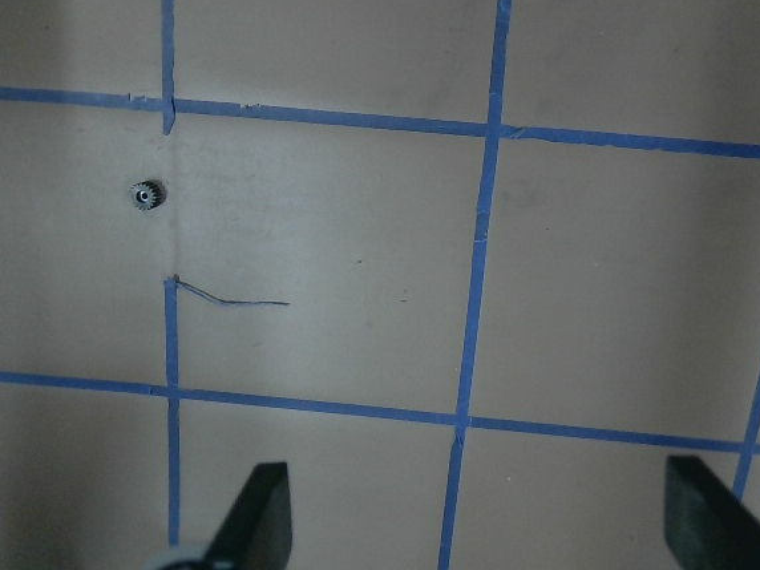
### Forward distance along the tool axis, fingertips to the small black bearing gear at (149, 191)?
roughly 328 millimeters

### Which way, and how far, should the hand shift sideways to be centered on the small black bearing gear at (149, 191)?
left by 229 millimeters

### Up or down, and how much, to bring the fingers in line with the small black bearing gear at (149, 191) in the wrist camera picture?
up by 68 millimeters

